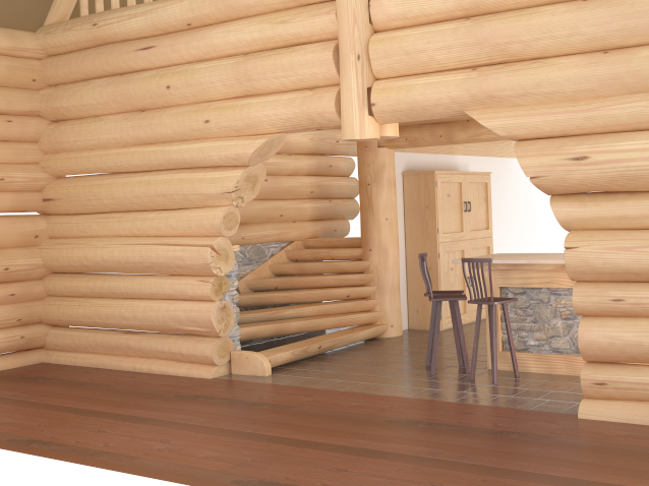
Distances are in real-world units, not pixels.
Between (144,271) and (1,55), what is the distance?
11.4 feet

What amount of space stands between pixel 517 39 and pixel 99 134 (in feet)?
19.0

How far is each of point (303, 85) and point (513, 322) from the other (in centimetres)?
352

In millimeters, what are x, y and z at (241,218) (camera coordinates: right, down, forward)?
(-1147, -350, 12694)

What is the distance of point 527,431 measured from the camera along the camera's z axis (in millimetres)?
7399

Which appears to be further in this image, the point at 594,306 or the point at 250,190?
the point at 250,190

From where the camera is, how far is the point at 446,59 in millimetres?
8510

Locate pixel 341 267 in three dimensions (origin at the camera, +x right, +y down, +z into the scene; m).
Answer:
(0.25, 0.36, 13.17)

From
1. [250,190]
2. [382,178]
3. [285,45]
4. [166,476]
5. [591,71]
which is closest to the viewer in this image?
[166,476]

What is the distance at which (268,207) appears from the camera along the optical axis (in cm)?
1310

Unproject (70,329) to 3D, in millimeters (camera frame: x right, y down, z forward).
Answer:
(-3334, 1142, 12253)

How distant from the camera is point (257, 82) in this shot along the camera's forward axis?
9.96 metres

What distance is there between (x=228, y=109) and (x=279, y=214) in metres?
3.28

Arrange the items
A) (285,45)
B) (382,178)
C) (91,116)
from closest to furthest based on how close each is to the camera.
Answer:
(285,45) < (91,116) < (382,178)

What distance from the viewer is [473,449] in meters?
6.95

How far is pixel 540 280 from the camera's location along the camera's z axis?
9778mm

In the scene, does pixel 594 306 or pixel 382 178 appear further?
pixel 382 178

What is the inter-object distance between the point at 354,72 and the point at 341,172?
559 centimetres

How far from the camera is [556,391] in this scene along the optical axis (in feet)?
29.0

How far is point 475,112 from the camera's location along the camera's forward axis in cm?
838

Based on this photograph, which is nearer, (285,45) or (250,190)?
(285,45)

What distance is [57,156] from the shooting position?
1220cm

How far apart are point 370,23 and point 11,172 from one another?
5.48m
